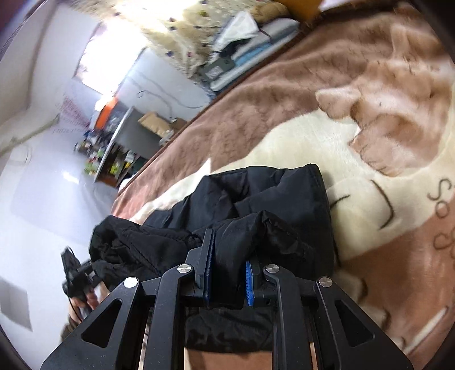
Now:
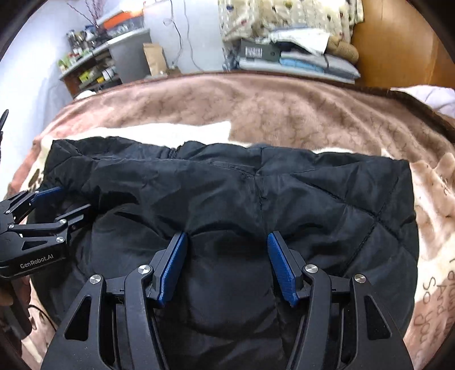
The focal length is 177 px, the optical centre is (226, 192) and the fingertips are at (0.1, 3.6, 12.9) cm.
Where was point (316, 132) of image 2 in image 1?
[257, 127]
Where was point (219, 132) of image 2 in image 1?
[205, 170]
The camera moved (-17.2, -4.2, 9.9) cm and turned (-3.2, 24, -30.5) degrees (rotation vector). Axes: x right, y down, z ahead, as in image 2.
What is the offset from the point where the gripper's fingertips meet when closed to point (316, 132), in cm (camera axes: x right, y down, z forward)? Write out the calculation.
In image 1: (257, 127)
Lens distortion: too large to triangulate
Estimated depth ≈ 27.4 cm
Right of the camera ≈ 16.1 cm
Down from the camera ≈ -10.7 cm
From the fingertips = (right, down, depth) - fingertips = (16.1, -10.7, 27.4) - (0.1, 3.6, 12.9) = (16.0, -14.3, 14.5) cm
Between the fingers? no
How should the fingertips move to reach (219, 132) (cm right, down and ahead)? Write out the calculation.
In image 1: (205, 170)
Lens distortion: small
Without the rotation = (205, 170) rotated by (3.2, -24, 30.5) degrees = (144, 127)
Disparity in x = 144 - 219 = -75 px
Pixels from centre = 144 - 226 = -82 px
Depth = (focal length · move right - pixels from centre · move ahead) / disparity = (177 · (-17.2) - (-82) · 9.9) / (-75) = (-3044.4 - (-811.8)) / (-75) = -2232.6 / (-75) = 29.8 cm
Right of the camera ≈ -1.2 cm
Down from the camera ≈ -10.4 cm
From the fingertips = (right, down, depth) - fingertips = (-1.2, -10.4, 29.8) - (0.1, 3.6, 12.9) = (-1.3, -14.0, 16.9) cm
Between the fingers? no
